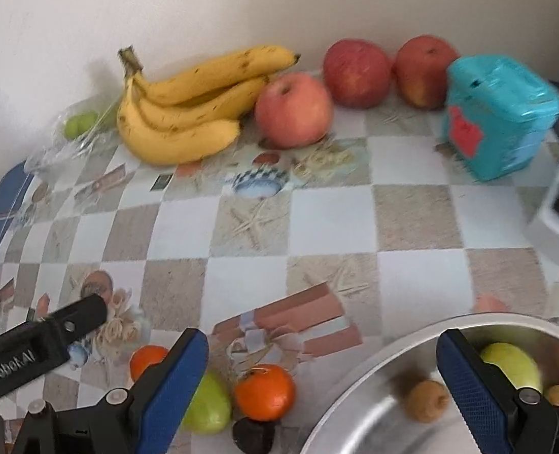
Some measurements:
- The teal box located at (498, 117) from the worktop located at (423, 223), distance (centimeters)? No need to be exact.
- 10 cm
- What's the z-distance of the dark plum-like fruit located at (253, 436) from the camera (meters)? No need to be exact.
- 0.15 m
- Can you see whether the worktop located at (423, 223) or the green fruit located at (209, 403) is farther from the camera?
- the worktop
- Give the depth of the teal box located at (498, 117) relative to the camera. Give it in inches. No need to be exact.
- 7 in
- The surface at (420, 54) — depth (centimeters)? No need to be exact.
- 24 cm
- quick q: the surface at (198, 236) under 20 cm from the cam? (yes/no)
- no
